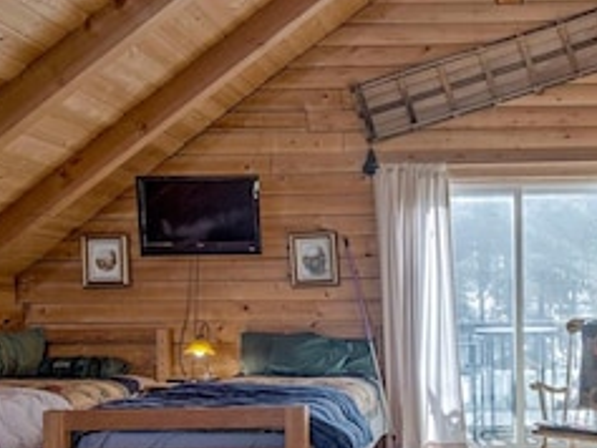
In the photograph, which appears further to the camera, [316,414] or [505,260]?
[505,260]

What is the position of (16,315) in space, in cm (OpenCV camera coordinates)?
(-188, 67, 592)

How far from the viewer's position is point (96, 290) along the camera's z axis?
19.1 ft

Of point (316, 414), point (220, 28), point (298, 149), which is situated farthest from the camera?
point (298, 149)

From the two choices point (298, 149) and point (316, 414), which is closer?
point (316, 414)

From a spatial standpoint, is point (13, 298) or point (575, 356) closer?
point (575, 356)

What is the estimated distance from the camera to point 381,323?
17.3 feet

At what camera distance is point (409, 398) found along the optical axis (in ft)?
16.4

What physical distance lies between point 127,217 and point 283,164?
1.17m

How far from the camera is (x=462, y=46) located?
5196 millimetres

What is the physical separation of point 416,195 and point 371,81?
831 millimetres

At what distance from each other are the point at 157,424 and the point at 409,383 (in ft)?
7.31

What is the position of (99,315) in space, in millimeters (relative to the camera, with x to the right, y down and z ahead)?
(-1324, 669, 5791)

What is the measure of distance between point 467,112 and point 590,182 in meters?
0.98

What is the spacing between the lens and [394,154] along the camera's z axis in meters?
5.28

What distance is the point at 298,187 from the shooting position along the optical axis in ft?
18.0

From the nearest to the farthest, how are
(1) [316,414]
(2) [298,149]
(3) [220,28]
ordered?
(1) [316,414]
(3) [220,28]
(2) [298,149]

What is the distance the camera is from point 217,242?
551cm

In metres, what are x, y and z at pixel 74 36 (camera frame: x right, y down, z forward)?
(-0.96, -0.83, 3.90)

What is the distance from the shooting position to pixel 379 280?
5284 millimetres

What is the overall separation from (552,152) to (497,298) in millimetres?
1111

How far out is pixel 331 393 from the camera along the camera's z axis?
410 cm

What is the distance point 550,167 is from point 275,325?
2.20 meters
